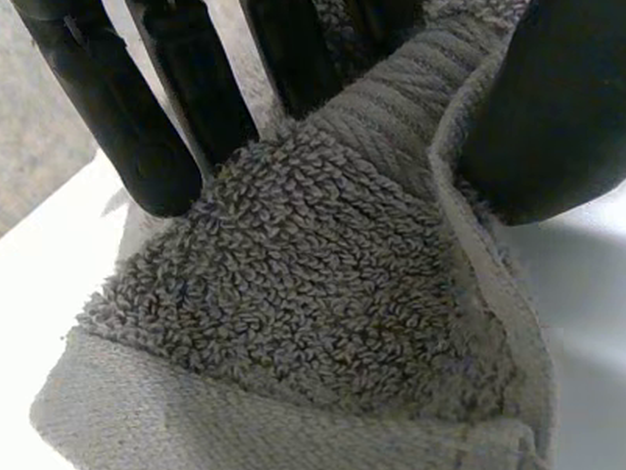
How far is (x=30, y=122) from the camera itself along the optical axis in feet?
1.644

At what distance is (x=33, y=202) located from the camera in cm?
51.4

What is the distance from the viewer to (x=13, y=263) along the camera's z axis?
42.7 centimetres

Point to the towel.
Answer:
(306, 295)

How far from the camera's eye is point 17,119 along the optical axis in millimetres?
496

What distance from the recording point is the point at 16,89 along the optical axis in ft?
1.612
